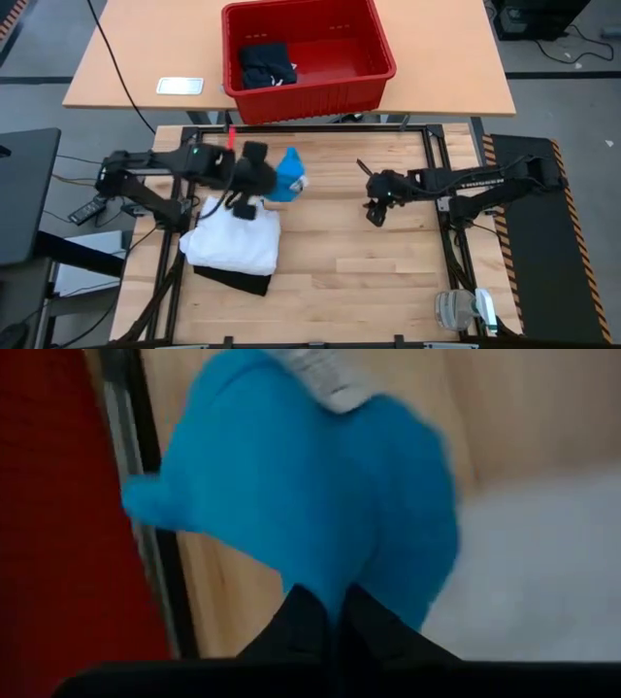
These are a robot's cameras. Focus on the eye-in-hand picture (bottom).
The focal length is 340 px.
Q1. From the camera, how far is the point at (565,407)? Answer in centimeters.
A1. About 30.0cm.

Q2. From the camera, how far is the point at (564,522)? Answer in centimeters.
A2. About 30.1cm.

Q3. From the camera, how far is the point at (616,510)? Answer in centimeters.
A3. About 28.6cm.

